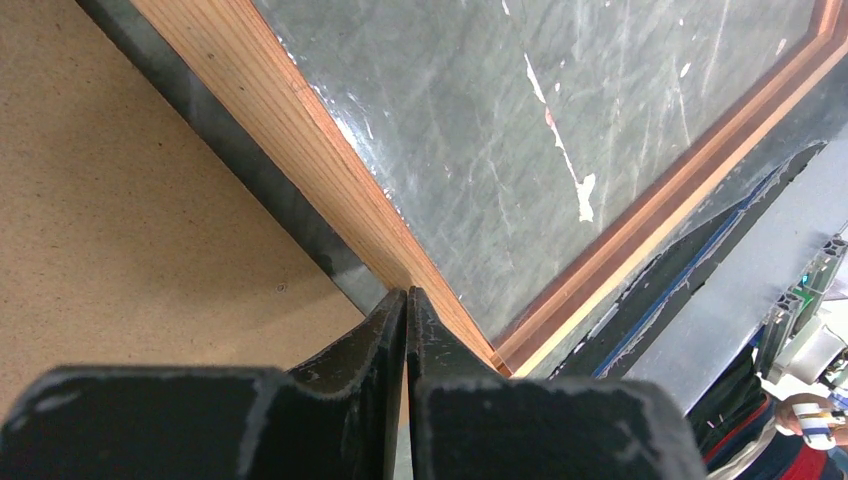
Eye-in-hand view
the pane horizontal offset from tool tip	Right: 0.9 cm
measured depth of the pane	14.0 cm
